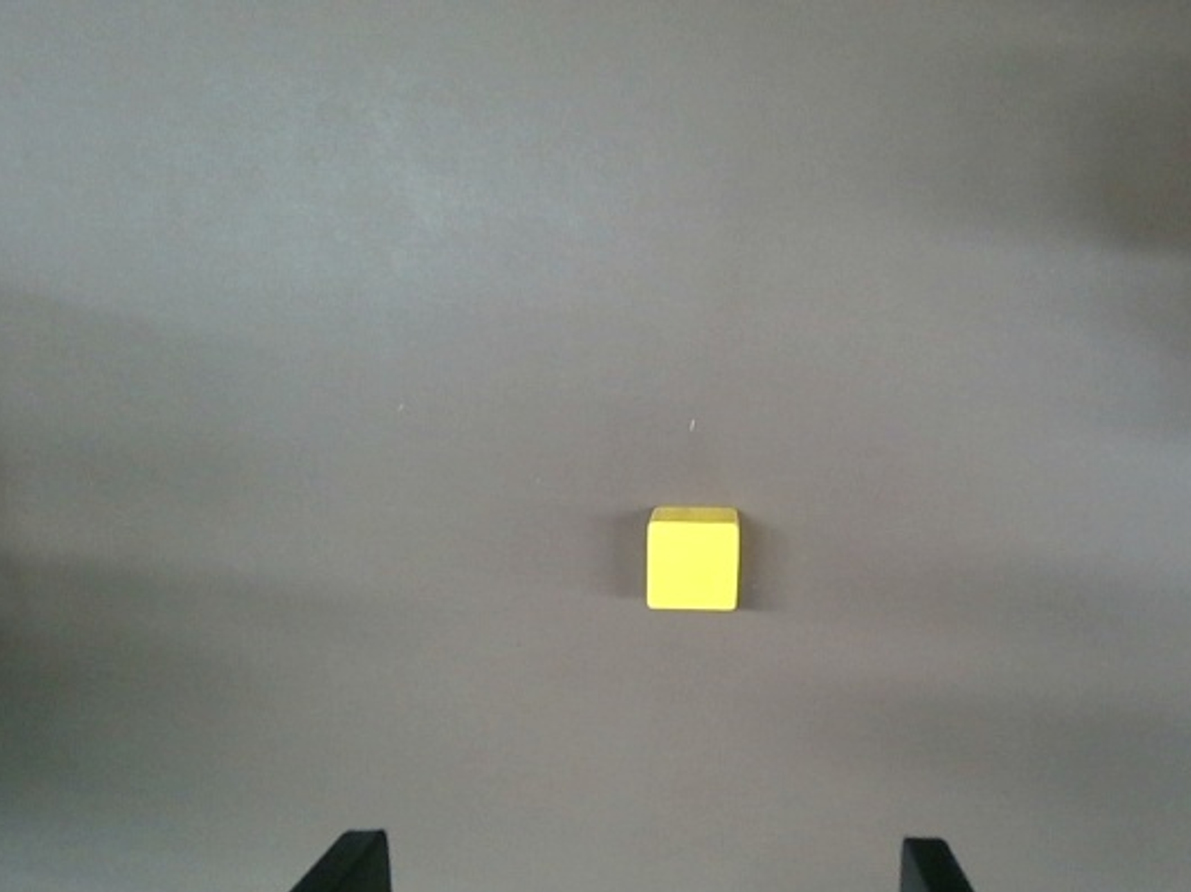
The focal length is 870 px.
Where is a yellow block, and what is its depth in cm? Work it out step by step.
Location: (693, 540)
Edge pixels: (648, 559), (738, 559)
Apparent span = 738 - 648 = 90 px
Real span ~ 4.9 cm
Distance = focal length * real span / apparent span = 870 * 4.9 / 90 = 47.4 cm
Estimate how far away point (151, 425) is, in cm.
52.5
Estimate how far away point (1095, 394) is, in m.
0.493
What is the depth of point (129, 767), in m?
0.577
